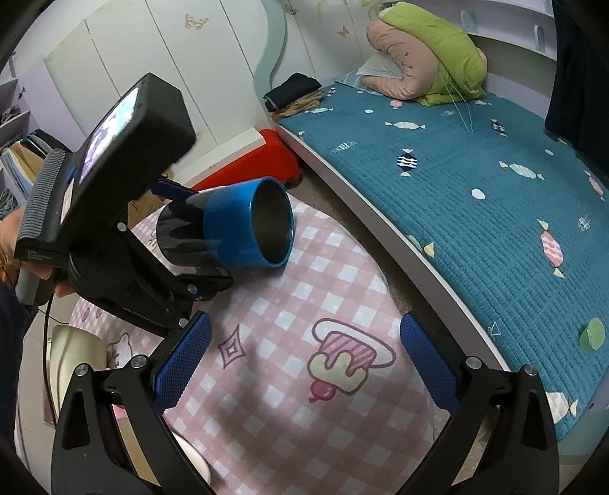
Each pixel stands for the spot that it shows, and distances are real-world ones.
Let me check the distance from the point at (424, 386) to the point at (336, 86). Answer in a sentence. The 3D distance between the point at (424, 386) and the point at (336, 86) comes to 1.709 m.
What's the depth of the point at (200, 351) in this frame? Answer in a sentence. The distance between the camera and the point at (200, 351) comes out to 0.095 m.
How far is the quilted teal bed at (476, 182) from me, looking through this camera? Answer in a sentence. The distance between the camera and the quilted teal bed at (476, 182) comes out to 0.510 m.
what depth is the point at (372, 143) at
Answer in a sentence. The distance from the camera to the point at (372, 143) is 0.764 m.
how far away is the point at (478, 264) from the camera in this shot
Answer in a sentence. From the lens, the point at (478, 264) is about 0.383 m away.
